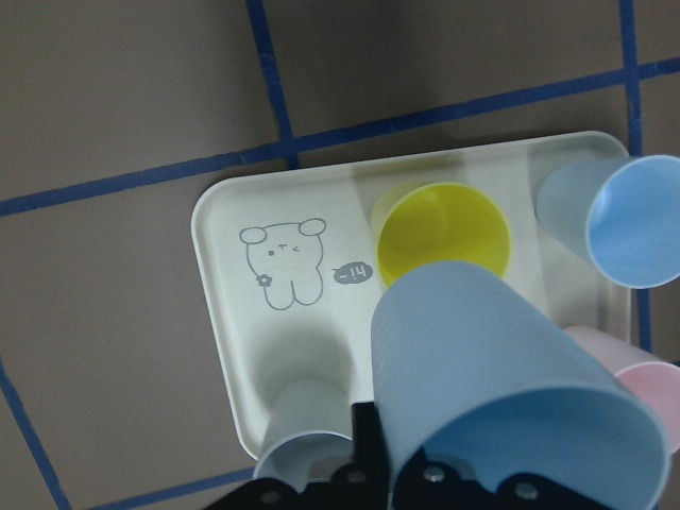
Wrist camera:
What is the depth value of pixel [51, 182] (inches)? 12.0 in.
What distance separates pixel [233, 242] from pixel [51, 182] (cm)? 11.6 cm.
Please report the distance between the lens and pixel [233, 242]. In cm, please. 32.3 cm.
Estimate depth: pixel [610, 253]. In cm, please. 30.5 cm.
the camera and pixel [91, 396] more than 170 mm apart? Yes.
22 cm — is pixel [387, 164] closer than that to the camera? No.
